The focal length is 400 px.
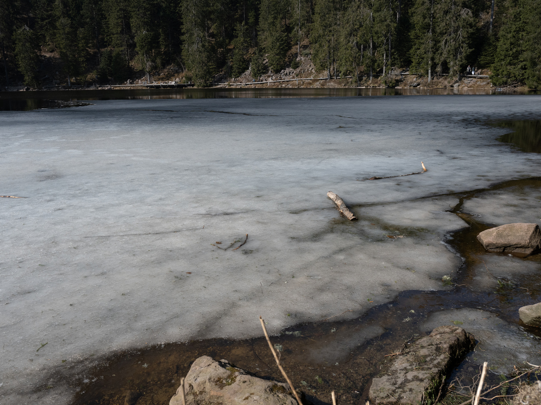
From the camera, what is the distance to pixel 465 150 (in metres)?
9.19

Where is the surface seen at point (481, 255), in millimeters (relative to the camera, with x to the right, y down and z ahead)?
(1981, 501, 3899)

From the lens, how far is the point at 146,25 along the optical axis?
7292 cm

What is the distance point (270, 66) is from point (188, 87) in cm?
1433

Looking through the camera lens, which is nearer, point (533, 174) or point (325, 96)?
point (533, 174)

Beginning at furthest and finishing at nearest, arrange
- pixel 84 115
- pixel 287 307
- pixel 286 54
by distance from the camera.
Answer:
pixel 286 54, pixel 84 115, pixel 287 307

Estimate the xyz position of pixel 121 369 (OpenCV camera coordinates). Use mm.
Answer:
(-876, 978, 2322)

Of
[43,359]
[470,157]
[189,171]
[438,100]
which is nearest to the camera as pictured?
[43,359]

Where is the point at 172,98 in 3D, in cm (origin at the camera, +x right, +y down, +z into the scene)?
(-868, -926, 3529)

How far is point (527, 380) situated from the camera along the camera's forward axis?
222 centimetres

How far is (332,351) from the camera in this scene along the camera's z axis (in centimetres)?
252

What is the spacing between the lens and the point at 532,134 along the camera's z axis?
1181 cm

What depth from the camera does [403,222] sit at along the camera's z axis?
15.5ft

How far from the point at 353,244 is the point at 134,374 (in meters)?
2.49

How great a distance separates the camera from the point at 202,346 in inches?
99.4

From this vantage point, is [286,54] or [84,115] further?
[286,54]

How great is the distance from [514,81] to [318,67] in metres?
27.0

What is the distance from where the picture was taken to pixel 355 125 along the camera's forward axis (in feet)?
43.5

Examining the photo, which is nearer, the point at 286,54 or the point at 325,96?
the point at 325,96

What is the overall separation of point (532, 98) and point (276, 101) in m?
16.3

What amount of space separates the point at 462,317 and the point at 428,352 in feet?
2.34

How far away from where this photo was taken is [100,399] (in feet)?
6.91

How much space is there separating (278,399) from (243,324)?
3.42 feet
